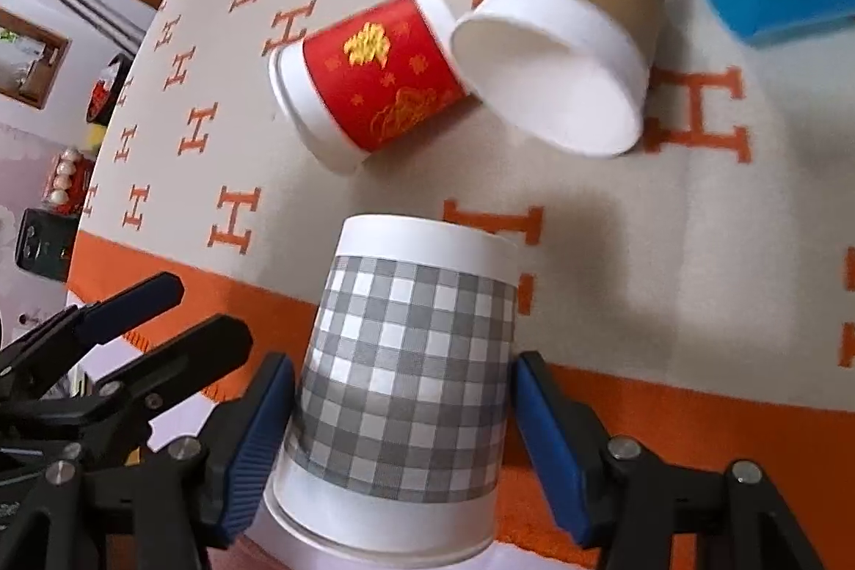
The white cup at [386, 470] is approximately 2.1 in in width.
